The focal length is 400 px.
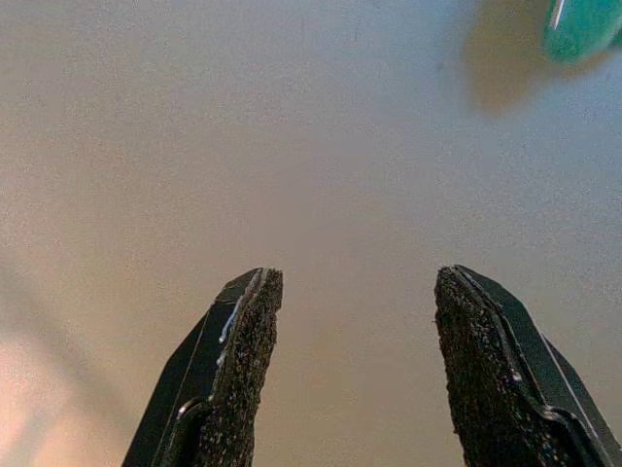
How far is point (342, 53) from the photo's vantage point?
0.211m

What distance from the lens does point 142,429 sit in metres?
0.064

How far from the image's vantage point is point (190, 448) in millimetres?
63

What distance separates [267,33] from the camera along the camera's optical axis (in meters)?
0.219

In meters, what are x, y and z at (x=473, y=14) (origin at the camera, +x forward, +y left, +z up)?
(0.176, -0.071, 0.098)

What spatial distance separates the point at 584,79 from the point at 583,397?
0.531ft

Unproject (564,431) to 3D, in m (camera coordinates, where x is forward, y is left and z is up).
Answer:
(0.063, -0.040, -0.032)

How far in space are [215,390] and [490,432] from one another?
0.171 ft

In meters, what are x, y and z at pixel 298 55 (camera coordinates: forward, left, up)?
(0.220, 0.009, 0.098)

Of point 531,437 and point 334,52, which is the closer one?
point 531,437

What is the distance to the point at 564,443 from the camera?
0.202 feet

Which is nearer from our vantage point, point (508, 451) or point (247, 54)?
point (508, 451)

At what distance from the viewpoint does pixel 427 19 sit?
187mm

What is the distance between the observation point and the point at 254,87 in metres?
0.237

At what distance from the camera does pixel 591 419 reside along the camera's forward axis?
6.4 centimetres

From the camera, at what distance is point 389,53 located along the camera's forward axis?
20.3 centimetres

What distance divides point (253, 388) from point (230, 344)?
0.019 meters

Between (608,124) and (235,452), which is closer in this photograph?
(235,452)

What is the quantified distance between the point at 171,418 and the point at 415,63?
194 millimetres
